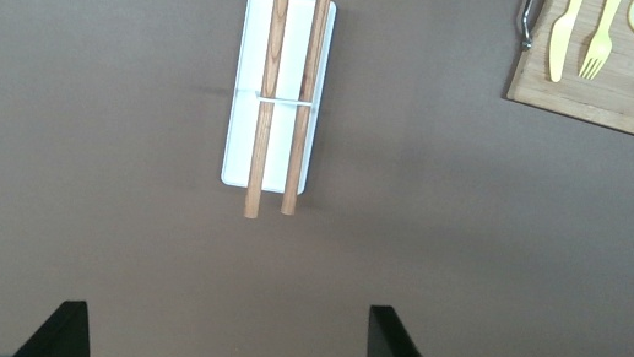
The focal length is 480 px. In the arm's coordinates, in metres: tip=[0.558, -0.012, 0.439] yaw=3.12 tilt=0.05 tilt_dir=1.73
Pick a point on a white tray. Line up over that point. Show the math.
White tray: pixel (237, 141)
Where the gripper would land: (247, 156)
Gap right in the picture ≈ -0.012 m
Gap up in the picture ≈ 0.019 m
Picture right, in the arm's axes = (cos(yaw), sin(yaw)) = (cos(3.12), sin(3.12)) = (-1.000, 0.022)
Picture up, in the arm's axes = (-sin(yaw), cos(yaw)) = (-0.022, -1.000)
Move = gap right × picture right + gap up × picture up = -0.012 × (-1.000, 0.022) + 0.019 × (-0.022, -1.000) = (0.012, -0.019) m
Target = tip + move = (0.558, -0.012) + (0.012, -0.019) = (0.570, -0.031) m
Distance to move = √(0.012² + (-0.019)²) = 0.022 m
Lined up to begin with (within 0.02 m)? 0.022 ≥ 0.02, so no
